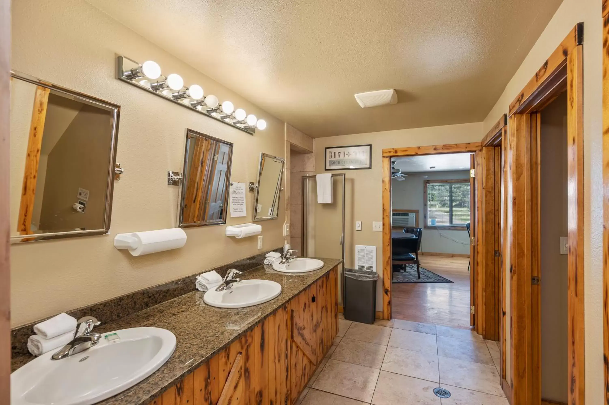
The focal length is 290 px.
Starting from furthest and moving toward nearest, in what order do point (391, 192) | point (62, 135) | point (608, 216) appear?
point (391, 192) > point (62, 135) > point (608, 216)

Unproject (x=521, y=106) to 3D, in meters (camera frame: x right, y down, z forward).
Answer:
(1.29, -0.57, 1.70)

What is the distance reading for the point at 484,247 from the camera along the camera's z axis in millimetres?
2875

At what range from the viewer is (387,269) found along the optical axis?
11.0 ft

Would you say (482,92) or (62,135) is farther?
(482,92)

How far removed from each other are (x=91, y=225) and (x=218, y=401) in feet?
3.11

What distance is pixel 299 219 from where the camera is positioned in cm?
380

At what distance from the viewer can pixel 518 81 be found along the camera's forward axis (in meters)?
1.82

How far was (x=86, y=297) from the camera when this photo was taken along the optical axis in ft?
4.15

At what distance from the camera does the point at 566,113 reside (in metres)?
1.80

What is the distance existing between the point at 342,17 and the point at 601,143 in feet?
3.67

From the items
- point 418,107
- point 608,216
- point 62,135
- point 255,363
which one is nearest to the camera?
point 608,216

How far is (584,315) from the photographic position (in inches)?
40.8

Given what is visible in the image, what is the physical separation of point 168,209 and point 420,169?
20.6 feet

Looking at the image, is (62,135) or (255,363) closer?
(62,135)

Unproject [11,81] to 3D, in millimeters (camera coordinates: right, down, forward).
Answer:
(-1061, -437, 1037)

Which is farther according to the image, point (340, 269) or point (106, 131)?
point (340, 269)

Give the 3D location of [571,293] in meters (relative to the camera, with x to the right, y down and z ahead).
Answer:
(1.04, 0.36, 1.12)

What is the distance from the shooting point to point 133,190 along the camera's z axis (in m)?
1.47

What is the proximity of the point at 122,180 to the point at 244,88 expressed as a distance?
114 centimetres

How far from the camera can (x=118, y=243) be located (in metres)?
1.38

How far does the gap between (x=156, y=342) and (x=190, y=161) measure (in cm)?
105

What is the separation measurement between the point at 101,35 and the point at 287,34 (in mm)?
868
